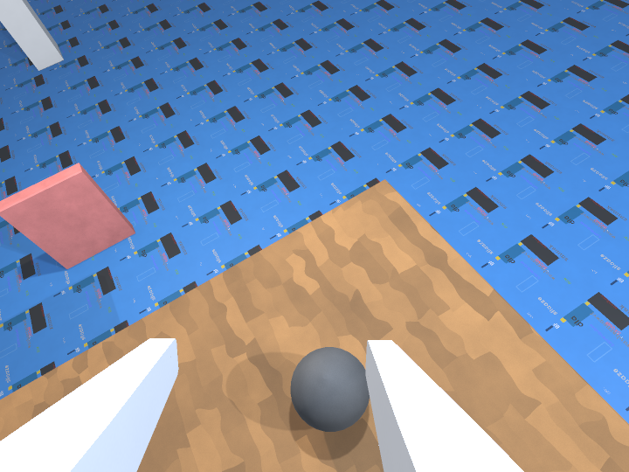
The depth at the ball at (329, 389) is 1.2ft.
Seen from the camera, the surface at (17, 144) lies at a depth of 7.3ft.
Seen from the camera, the surface at (365, 52) lies at a depth of 7.3ft.
Of the surface at (497, 189) and the surface at (80, 86), the camera is farther from the surface at (80, 86).
In this image, the depth of the surface at (242, 389) is roughly 1.4ft.
From the viewpoint of this photo, the surface at (530, 86) is 6.3ft away.
Looking through the camera, the surface at (3, 175) is about 6.9ft away.
